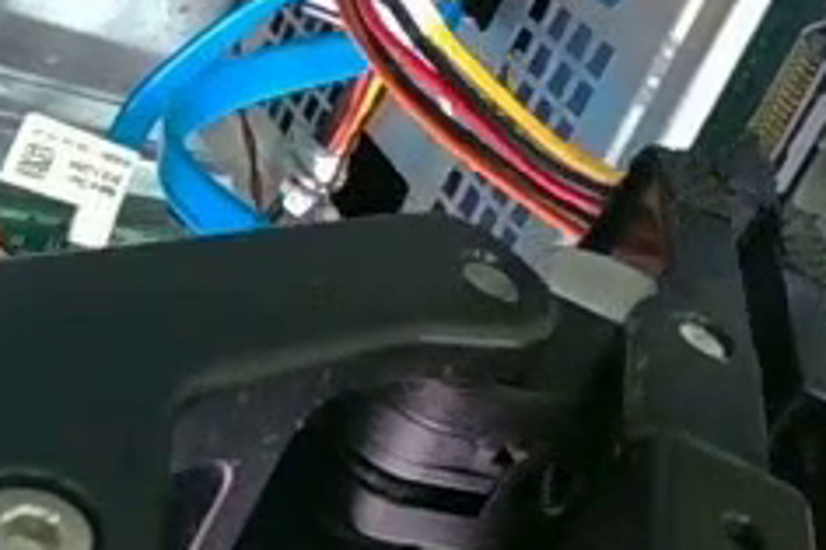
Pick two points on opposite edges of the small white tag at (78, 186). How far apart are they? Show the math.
Actual span ≈ 2.2 cm
Edges: (7, 155), (122, 206)
Span in pixels = √((122 − 7)² + (206 − 155)²) = 126 px
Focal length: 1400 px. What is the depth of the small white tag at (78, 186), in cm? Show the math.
Distance from the camera = focal length × actual span / span in pixels = 1400 × 2.2 / 126 = 24.4 cm
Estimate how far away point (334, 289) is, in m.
0.098
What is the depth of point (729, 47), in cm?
18.7
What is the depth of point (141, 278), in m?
0.090
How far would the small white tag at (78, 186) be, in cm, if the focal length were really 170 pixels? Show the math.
Distance from the camera = focal length × actual span / span in pixels = 170 × 2.2 / 126 = 3.0 cm
